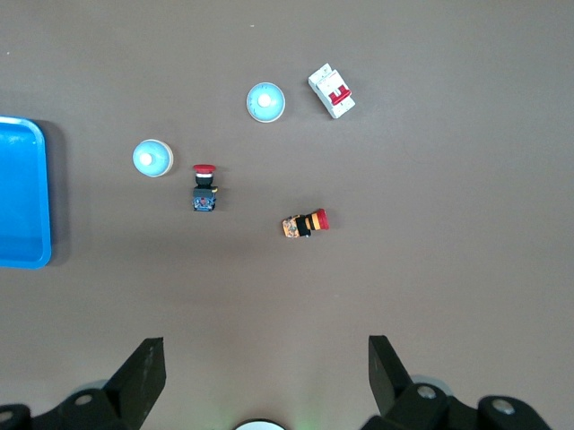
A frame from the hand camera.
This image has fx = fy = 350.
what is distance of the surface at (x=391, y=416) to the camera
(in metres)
0.092m

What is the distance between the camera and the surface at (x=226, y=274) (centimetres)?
65.1cm

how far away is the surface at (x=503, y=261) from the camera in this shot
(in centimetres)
64.5cm

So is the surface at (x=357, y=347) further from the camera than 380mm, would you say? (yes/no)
yes

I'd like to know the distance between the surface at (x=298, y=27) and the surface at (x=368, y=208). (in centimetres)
32.6cm

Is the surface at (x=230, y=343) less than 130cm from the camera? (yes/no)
yes

